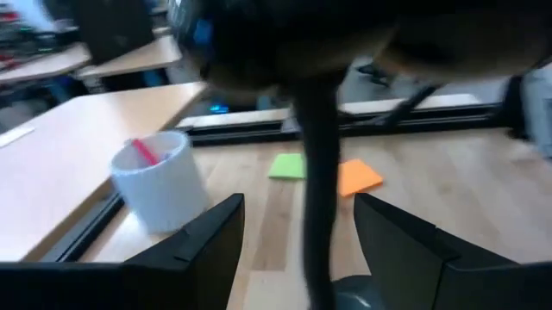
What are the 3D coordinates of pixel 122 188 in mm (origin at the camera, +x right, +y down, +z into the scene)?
(-216, 43, 388)

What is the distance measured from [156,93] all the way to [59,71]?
1.449 meters

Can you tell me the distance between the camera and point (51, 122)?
106.2cm

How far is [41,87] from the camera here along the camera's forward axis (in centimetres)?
276.5

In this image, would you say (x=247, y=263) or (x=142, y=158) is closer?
(x=247, y=263)

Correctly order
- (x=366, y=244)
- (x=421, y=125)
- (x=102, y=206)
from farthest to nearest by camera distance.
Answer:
(x=421, y=125)
(x=102, y=206)
(x=366, y=244)

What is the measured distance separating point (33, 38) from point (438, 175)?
4242mm

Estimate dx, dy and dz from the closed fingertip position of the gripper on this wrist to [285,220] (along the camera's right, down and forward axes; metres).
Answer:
(0.002, 0.075, 0.309)

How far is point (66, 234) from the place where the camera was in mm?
529

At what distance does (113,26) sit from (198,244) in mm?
2714

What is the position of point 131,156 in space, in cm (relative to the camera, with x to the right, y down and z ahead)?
(-22.4, -0.1, 42.6)

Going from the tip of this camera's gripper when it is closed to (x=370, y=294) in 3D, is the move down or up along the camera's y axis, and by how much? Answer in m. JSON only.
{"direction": "down", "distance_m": 0.127}

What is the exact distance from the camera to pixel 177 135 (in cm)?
43.8

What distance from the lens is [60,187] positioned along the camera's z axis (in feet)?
2.087

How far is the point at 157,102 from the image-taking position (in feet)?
3.446

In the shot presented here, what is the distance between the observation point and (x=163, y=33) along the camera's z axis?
121.59 inches

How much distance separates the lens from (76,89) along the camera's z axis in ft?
7.952

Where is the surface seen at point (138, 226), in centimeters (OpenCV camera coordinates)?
(-22.9, 11.3, 45.5)

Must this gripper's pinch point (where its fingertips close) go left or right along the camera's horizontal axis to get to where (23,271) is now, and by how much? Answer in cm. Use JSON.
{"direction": "left", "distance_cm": 4.2}

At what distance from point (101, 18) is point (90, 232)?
2.269 metres

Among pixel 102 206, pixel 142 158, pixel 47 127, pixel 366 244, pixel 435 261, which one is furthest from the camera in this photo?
pixel 47 127

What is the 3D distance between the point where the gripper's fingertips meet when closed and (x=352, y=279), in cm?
24.9

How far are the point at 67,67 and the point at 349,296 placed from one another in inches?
100.46

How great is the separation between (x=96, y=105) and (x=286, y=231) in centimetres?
114.0

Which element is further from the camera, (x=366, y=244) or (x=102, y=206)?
(x=102, y=206)

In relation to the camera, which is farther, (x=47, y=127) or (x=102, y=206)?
(x=47, y=127)

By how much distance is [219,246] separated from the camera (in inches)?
2.87
